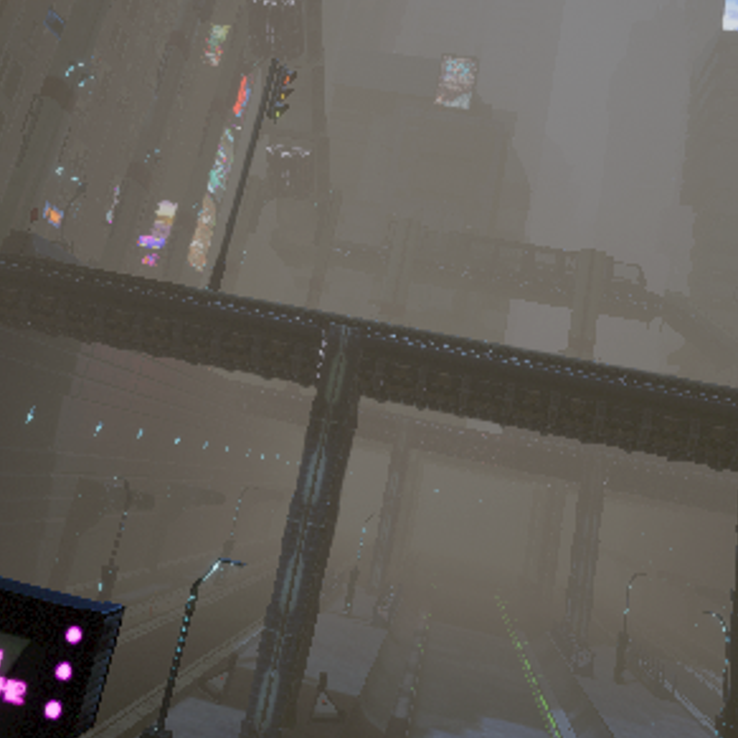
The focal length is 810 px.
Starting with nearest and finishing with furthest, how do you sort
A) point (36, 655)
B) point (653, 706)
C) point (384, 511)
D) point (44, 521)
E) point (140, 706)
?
point (36, 655) < point (140, 706) < point (44, 521) < point (653, 706) < point (384, 511)

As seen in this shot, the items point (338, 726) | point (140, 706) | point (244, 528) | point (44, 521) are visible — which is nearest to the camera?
point (140, 706)

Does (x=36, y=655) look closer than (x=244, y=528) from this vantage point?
Yes

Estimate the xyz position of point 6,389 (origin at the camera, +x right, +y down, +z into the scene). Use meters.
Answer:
(-13.69, 0.47, 31.32)

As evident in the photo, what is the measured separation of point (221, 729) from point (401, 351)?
39.6 feet

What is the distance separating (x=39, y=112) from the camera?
118 feet

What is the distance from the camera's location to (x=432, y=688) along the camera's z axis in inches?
1656

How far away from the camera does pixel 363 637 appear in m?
44.4

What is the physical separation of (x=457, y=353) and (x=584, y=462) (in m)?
39.3

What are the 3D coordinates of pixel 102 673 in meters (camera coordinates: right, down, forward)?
(-2.57, 2.80, 8.56)

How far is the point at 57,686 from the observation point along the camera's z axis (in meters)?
8.20

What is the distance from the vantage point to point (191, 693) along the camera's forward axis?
2885 centimetres

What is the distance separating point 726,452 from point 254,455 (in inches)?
2052

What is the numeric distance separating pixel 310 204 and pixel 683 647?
46616mm

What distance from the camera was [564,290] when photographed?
240 ft

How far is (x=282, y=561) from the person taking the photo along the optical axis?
25.5m

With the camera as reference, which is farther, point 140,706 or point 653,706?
point 653,706

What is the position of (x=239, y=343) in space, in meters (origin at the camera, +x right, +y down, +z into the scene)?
(-4.11, -1.02, 26.01)

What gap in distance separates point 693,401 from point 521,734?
19514mm

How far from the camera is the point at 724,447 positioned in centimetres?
2447

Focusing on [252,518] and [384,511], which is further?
[252,518]

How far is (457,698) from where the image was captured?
41.2 meters

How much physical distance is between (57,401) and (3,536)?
547 centimetres
